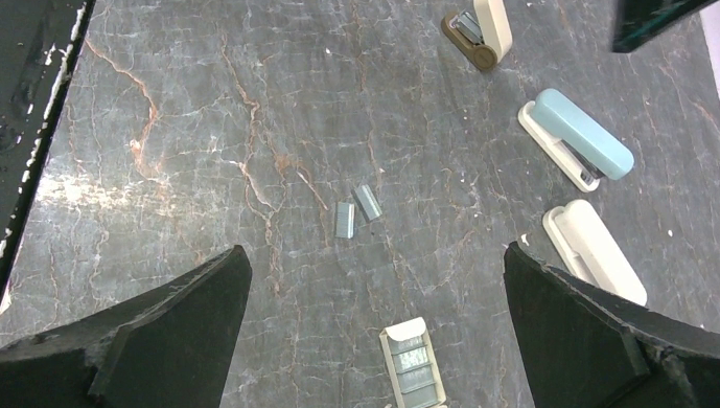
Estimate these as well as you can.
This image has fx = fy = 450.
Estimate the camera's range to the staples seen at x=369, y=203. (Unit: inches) 13.2
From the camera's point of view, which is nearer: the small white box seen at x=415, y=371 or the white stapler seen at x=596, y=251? small white box
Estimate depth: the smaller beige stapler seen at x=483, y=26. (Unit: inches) 15.4
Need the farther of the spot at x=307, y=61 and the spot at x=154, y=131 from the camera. spot at x=307, y=61
